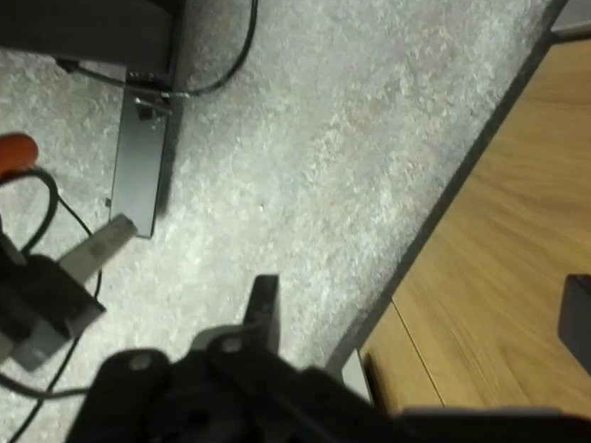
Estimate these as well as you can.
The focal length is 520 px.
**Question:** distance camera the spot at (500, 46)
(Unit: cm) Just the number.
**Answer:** 87

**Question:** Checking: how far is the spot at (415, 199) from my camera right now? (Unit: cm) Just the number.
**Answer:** 92

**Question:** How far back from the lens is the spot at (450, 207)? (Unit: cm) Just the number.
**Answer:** 81

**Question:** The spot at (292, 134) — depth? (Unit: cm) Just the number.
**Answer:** 89

